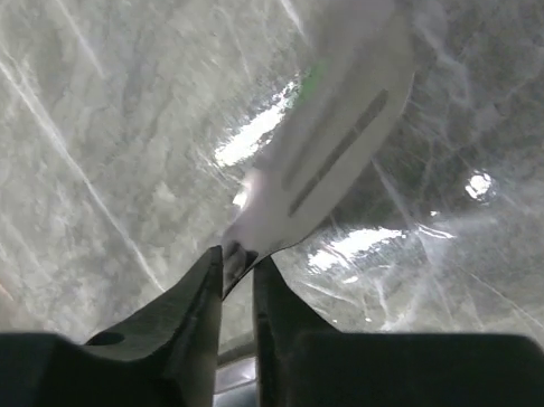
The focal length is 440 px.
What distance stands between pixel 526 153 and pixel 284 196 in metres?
0.07

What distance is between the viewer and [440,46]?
10.5cm

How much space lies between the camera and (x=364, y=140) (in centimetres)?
12.4

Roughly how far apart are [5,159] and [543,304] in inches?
8.47

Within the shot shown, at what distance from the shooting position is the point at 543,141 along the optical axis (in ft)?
0.35

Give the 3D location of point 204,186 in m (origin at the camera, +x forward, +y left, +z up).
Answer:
(0.156, 0.024, 0.006)

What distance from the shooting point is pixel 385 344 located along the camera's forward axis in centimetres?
3.4

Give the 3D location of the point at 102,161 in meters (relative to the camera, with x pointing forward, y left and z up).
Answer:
(0.169, 0.066, 0.016)

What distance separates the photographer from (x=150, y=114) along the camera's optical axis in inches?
5.84

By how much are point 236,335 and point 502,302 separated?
0.11 metres

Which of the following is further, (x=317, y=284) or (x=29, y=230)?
(x=29, y=230)

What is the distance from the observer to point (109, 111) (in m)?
0.15

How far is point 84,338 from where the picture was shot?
0.25 meters

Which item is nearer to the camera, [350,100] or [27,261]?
[350,100]

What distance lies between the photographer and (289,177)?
0.458ft

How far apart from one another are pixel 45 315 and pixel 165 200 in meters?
0.15

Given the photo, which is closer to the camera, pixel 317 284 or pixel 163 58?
pixel 163 58

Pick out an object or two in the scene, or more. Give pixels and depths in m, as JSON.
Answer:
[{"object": "metal utensil", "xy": [335, 140], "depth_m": 0.127}]
